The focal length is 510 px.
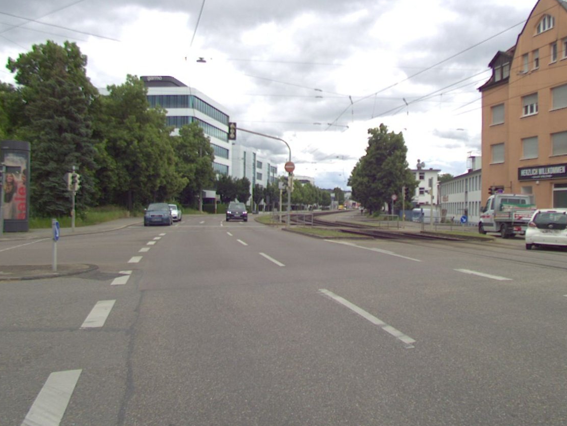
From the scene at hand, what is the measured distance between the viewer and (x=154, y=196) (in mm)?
60509

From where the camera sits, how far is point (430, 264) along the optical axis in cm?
1039

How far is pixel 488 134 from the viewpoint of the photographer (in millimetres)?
41944

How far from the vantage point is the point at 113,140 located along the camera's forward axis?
157ft

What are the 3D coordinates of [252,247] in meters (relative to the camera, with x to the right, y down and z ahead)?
(-0.94, 0.99, 15.30)

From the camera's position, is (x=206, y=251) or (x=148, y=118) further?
(x=148, y=118)

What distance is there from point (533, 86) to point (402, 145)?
33134 mm

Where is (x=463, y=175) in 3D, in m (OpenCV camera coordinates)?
(26.60, -5.42, 73.80)

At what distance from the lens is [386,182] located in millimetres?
70016

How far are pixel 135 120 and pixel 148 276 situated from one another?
1754 inches

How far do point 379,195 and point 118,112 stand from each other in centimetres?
3639

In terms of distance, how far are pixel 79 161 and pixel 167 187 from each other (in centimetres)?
2939

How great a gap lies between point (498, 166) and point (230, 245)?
31508mm

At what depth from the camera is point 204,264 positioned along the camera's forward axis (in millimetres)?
10777

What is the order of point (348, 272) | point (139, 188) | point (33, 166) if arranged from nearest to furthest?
point (348, 272) → point (33, 166) → point (139, 188)

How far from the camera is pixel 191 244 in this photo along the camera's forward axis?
55.9 ft

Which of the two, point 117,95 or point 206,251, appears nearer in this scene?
point 206,251

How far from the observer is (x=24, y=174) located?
28.1 m

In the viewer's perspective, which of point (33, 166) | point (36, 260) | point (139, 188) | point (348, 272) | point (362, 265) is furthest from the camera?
point (139, 188)

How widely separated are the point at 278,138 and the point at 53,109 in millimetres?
15957

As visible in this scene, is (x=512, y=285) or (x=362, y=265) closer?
(x=512, y=285)

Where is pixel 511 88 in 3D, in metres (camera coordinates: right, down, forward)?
(17.83, -9.40, 38.64)

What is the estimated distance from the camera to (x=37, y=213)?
115 feet
